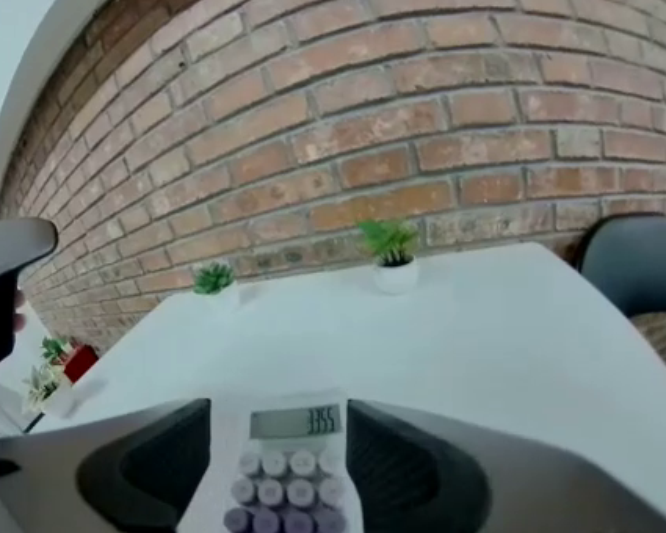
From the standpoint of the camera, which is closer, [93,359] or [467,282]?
[467,282]

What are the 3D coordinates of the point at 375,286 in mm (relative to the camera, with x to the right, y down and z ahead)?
(63, 29, 357)

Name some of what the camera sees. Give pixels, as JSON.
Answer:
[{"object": "calculator", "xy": [281, 511]}]

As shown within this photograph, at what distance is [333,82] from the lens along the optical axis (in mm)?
304

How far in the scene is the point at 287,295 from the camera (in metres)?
0.39

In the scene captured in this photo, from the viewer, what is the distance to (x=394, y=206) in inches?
14.75

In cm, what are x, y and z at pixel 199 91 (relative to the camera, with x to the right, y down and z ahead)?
(-20.7, -30.6, 31.2)

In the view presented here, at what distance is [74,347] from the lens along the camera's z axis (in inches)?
28.81

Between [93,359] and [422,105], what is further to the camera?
[93,359]

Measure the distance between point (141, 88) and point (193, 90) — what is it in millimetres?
129

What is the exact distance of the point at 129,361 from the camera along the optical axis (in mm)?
283

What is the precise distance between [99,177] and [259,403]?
0.64m

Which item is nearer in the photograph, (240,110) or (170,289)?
(240,110)

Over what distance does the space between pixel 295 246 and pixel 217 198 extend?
17.3 cm

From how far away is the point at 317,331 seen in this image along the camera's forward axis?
288mm

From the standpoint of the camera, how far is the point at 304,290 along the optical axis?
389mm

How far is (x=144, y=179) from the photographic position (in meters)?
0.39

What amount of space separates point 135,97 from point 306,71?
1.126 ft
